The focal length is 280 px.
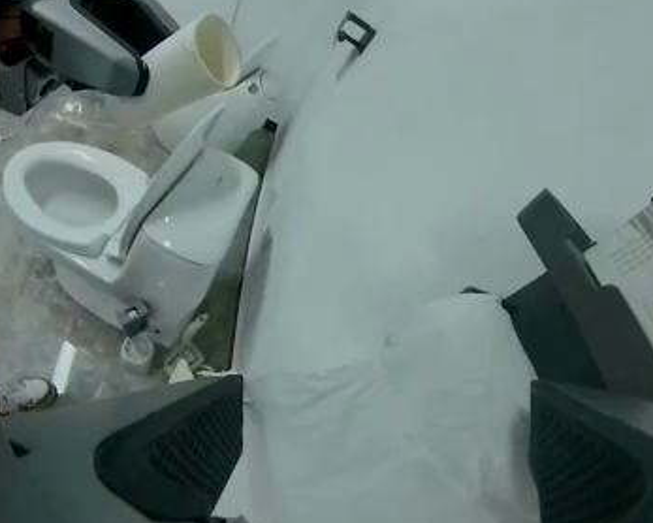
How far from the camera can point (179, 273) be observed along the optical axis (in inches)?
23.49

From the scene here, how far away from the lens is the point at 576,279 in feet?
0.273

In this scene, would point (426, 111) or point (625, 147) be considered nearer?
point (625, 147)

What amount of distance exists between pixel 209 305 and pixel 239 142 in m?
0.895

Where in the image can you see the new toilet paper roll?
(390, 412)

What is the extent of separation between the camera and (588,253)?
0.353ft

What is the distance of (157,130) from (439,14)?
1.612 meters

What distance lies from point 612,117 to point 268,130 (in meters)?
2.221

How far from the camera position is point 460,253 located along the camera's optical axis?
0.260m

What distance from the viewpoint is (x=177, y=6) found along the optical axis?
1.423m

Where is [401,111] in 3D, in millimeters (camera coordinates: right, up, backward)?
(129, 268, -455)

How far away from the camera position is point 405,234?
1.143 feet

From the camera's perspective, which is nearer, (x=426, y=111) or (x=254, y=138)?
(x=426, y=111)

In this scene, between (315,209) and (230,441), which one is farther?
(315,209)

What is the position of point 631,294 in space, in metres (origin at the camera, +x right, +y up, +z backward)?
(0.132, -0.018, -0.082)

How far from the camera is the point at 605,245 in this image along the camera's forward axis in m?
0.100

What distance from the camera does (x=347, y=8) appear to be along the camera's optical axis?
143.1 centimetres

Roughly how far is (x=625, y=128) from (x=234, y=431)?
0.968ft
